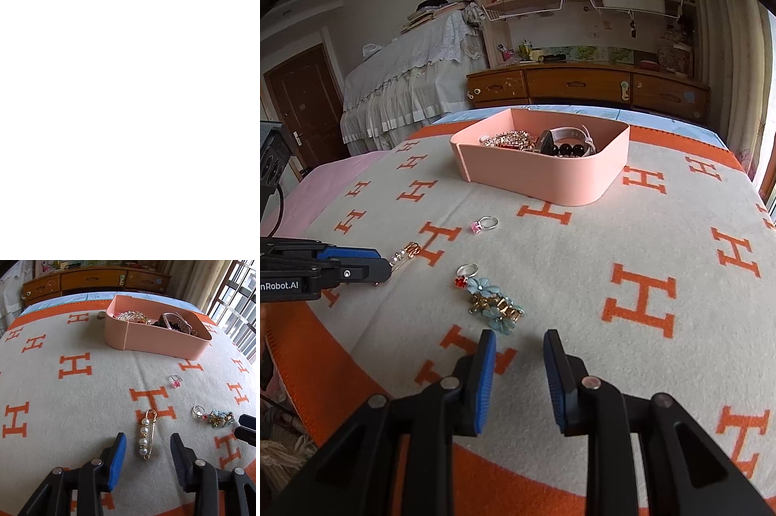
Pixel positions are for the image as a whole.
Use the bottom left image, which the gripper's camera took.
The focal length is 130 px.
Input: Pick the nearer of the pink tray seen at x=160, y=337 and the pearl brooch pin seen at x=147, y=434. Answer in a sentence.
Output: The pearl brooch pin is closest.
Input: Before I do anything, I need to know how wide the pearl brooch pin seen at x=147, y=434 is. Measure in inches. Tell me briefly.
Output: Best guess: 0.6 inches.
